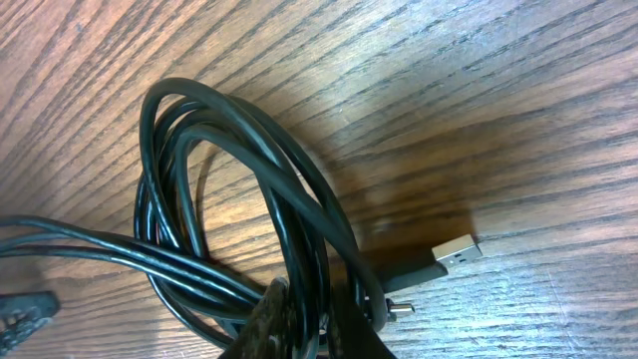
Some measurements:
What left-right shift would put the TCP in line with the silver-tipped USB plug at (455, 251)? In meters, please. 0.046 m to the right.
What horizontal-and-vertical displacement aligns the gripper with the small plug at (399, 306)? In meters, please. 0.031 m to the right, 0.023 m down.
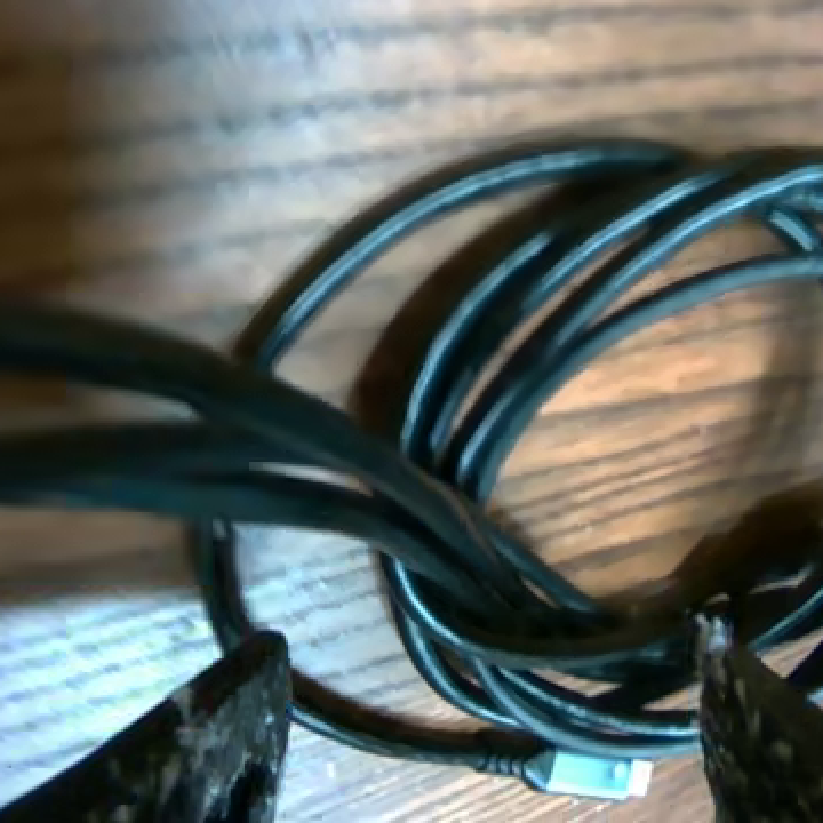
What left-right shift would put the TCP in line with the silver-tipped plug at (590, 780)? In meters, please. 0.017 m to the right.
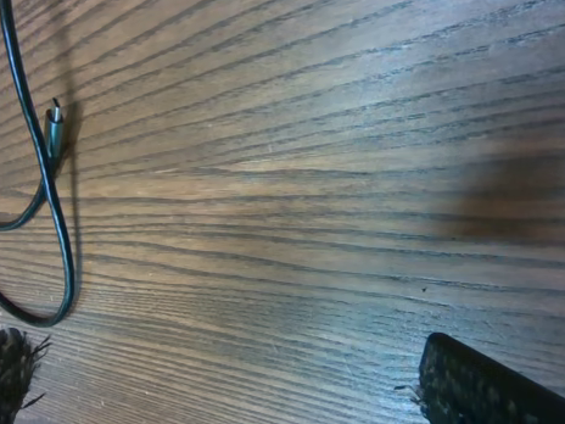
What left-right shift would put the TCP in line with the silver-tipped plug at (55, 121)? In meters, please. 0.085 m to the left.
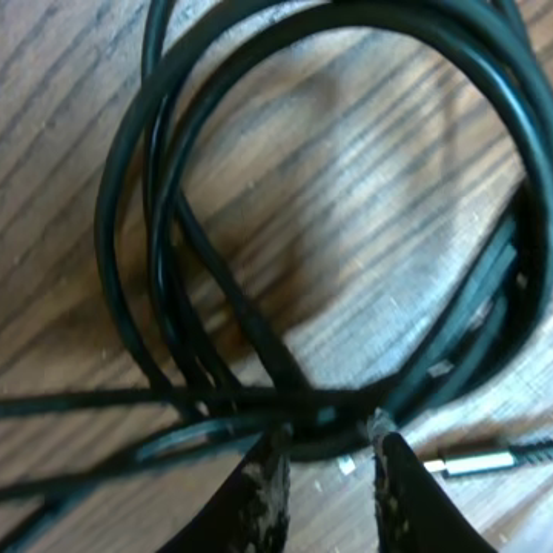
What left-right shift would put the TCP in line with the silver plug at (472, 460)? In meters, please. 0.043 m to the right.
